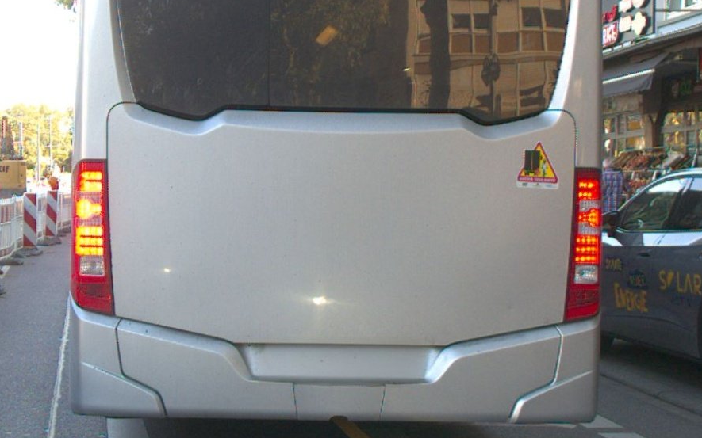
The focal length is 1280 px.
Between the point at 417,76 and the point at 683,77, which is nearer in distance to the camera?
the point at 417,76

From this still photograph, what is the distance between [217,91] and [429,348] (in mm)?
1495

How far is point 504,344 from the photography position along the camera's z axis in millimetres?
6018

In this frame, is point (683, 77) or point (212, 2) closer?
point (212, 2)

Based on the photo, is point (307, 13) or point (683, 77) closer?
point (307, 13)

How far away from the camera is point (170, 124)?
5.79 meters

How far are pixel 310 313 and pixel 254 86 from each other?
1024 mm

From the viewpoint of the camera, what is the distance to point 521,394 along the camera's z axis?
6003mm

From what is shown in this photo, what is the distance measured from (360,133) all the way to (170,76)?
2.96 feet

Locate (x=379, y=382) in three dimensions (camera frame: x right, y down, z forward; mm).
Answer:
(126, 705, 5854)

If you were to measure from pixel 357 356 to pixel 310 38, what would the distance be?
4.59 feet

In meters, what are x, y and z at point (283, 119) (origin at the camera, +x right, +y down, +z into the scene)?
(-0.31, -0.43, 5.82)

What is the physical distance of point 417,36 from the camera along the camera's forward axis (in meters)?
5.89

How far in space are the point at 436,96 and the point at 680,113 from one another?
2193 cm

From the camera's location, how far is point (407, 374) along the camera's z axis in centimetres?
591

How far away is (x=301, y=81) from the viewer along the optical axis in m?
5.84

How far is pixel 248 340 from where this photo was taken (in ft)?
19.1

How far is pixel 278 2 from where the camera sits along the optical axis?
5829mm

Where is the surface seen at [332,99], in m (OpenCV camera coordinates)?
(-0.08, -0.52, 5.87)

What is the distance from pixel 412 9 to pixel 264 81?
2.43 ft

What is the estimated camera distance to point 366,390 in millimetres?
5905
